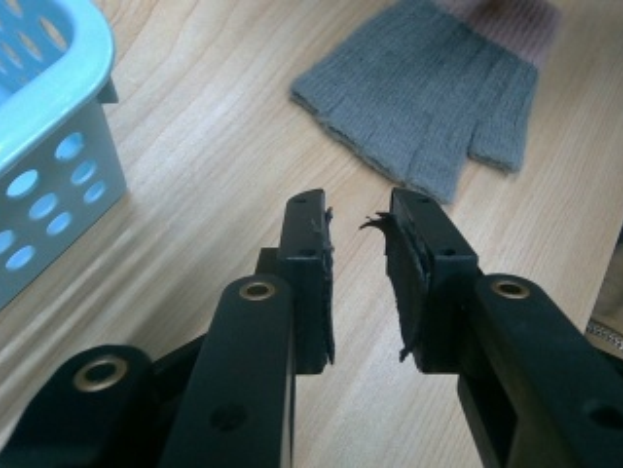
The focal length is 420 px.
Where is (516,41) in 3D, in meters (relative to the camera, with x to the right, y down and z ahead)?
(0.122, -0.114, 0.245)

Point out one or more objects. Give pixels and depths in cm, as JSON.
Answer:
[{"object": "glove", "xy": [423, 108], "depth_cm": 20.9}]

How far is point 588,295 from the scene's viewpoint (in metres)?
0.20

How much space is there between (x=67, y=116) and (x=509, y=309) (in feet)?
0.31

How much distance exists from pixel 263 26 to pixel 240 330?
190 millimetres

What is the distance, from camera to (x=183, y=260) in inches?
6.56

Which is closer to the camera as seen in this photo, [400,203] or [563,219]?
[400,203]

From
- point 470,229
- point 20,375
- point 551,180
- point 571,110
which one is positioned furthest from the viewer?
point 571,110

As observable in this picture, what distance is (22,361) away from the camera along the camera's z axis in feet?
0.47

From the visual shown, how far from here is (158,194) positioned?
174 millimetres

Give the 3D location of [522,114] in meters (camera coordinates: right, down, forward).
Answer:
(0.115, -0.065, 0.224)

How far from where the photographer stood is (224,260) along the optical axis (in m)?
0.17

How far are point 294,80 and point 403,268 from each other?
135 mm

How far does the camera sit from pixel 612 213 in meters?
0.22

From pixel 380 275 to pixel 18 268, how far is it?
0.13 meters

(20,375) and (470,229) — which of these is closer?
(20,375)

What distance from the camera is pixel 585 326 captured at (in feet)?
0.64

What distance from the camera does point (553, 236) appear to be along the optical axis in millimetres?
208
